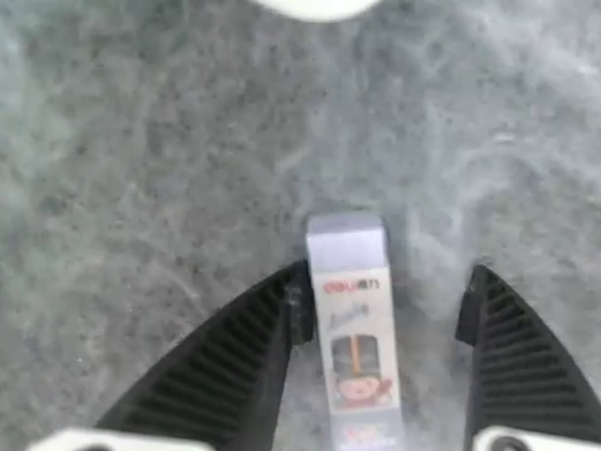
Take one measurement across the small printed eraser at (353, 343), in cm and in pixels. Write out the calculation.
True span ≈ 1.6 cm
Endpoints: (320, 348), (395, 339)
Apparent span = sqrt((395 - 320)^2 + (348 - 339)^2) = 76 px
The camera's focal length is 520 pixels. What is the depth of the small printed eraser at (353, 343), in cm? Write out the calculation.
Depth = focal length * true span / apparent span = 520 * 1.6 / 76 = 10.9 cm
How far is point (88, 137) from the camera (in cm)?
11.7
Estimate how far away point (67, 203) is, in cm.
11.9
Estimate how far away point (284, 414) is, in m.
0.134
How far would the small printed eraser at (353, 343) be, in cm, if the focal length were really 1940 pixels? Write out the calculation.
Depth = focal length * true span / apparent span = 1940 * 1.6 / 76 = 40.8 cm
